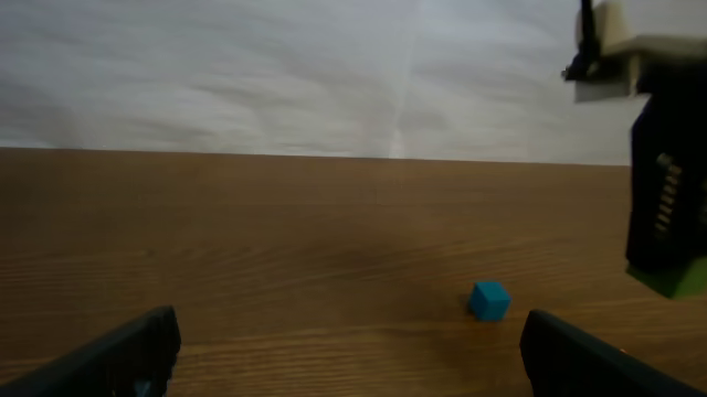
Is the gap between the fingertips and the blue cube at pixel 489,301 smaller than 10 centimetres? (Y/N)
N

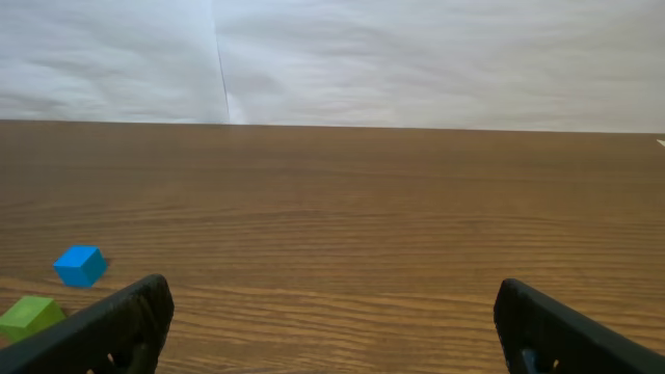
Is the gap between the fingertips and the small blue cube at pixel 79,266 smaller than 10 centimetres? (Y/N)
N

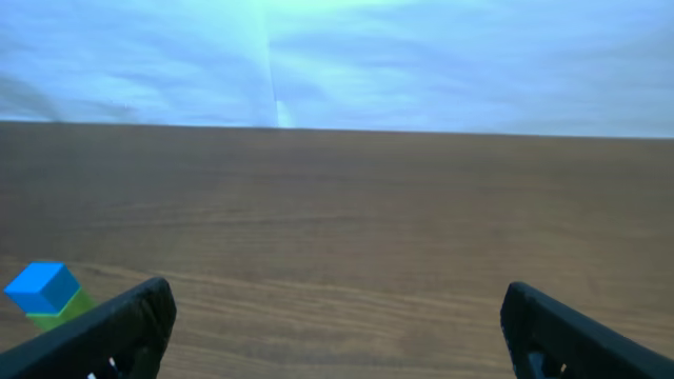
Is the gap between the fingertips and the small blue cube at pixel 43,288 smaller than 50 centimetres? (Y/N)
Y

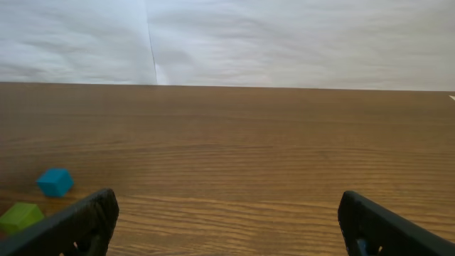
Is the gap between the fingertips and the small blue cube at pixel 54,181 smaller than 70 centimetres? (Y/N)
Y

